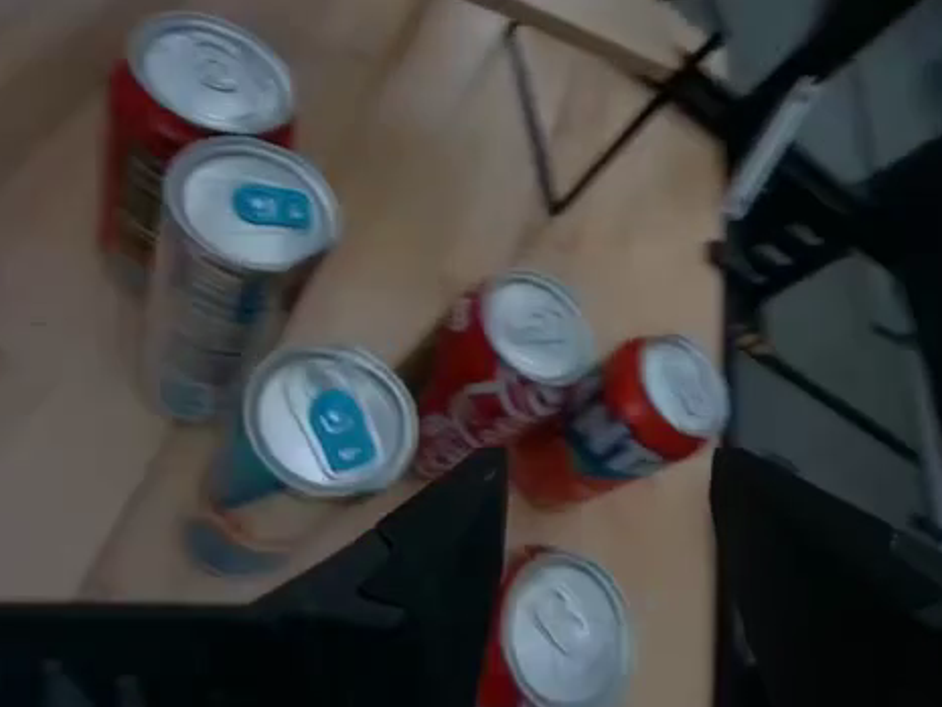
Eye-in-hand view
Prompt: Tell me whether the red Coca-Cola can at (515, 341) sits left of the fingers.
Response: Yep.

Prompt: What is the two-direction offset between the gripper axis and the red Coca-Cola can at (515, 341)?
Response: 2.6 centimetres to the left, 2.7 centimetres down.

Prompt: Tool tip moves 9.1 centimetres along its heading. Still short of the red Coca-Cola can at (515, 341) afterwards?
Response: Yep.

